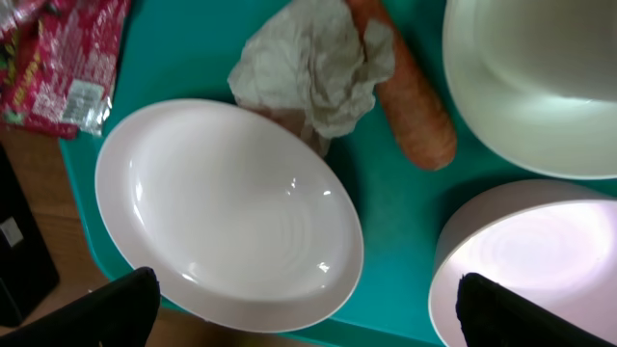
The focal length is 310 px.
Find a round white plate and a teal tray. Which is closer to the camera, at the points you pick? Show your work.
Round white plate: pixel (228, 212), depth ≈ 22.1 cm
Teal tray: pixel (187, 37), depth ≈ 18.2 cm
Compare the depths: 18.2 < 22.1
Answer: teal tray
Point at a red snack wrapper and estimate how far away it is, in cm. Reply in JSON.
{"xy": [65, 46], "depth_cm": 17.6}
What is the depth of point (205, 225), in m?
0.230
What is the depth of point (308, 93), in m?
0.146
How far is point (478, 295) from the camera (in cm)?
8.4
